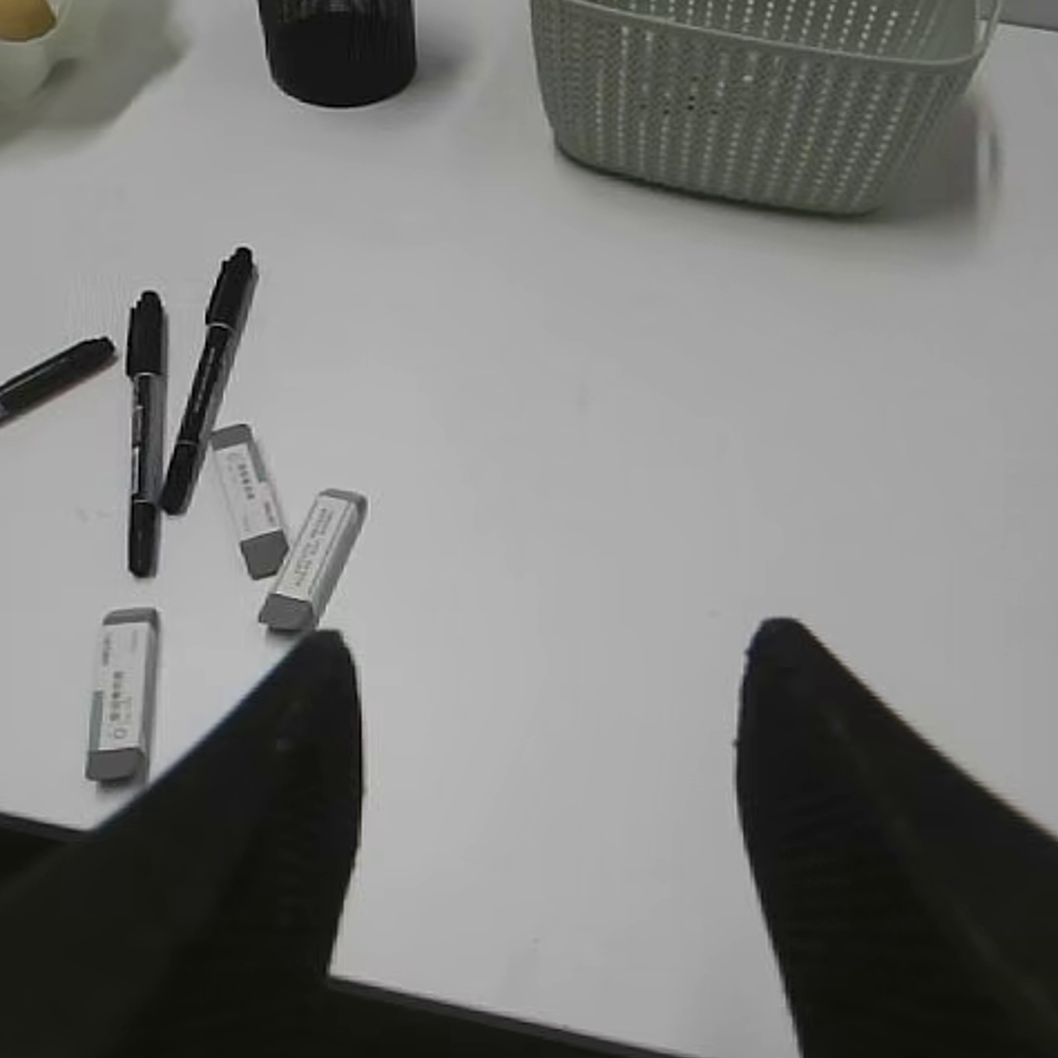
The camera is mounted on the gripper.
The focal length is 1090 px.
Does the erasers lie within pixel columns 0 to width / 2? Format: JSON
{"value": "yes"}
Which way should the erasers slide to get farther from the centre of the photo, right or left? Format: JSON
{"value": "left"}
